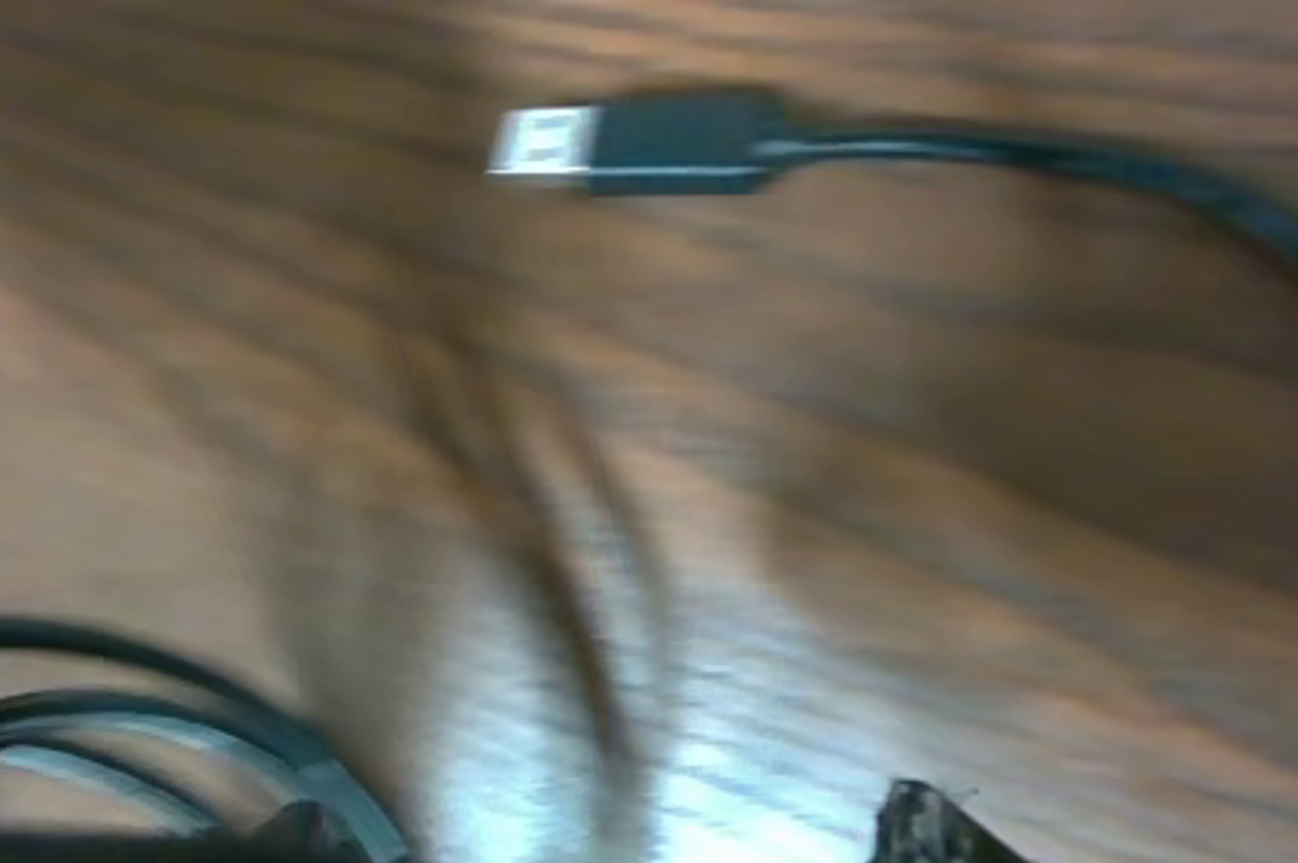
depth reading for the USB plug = 0.15 meters.
